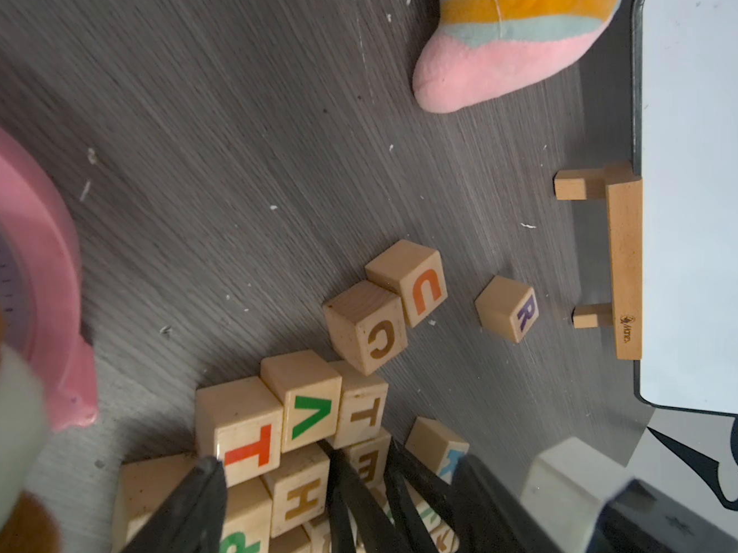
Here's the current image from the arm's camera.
With pixel columns counted from the left edge, is the centre column minus the pink plush toy's column negative or positive?

negative

If the camera were level and pointing due north, would the wooden easel be toward the east or west?

east

To set a block down between the block at pixel (405, 270) and the pink plush toy in the image, which side of the block at pixel (405, 270) should it go on, right or left?

right

After a 90-degree counterclockwise rotation of the image, is the wooden easel positioned above or below the block at pixel (405, 270)?

above

A robot ignoring depth compares the image sizes of the pink plush toy and the wooden easel. Would it overestimate or underestimate the true size of the wooden easel relative to the pink plush toy?

underestimate

A time-of-flight sensor at the camera times light round trips. Which gives the shorter round trip: the wooden easel or the pink plush toy?

the pink plush toy

